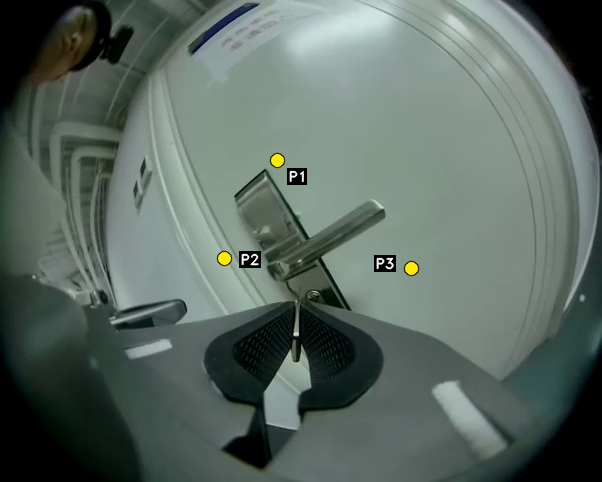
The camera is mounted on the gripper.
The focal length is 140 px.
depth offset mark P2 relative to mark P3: 76 mm
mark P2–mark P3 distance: 302 mm
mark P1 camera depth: 182 mm
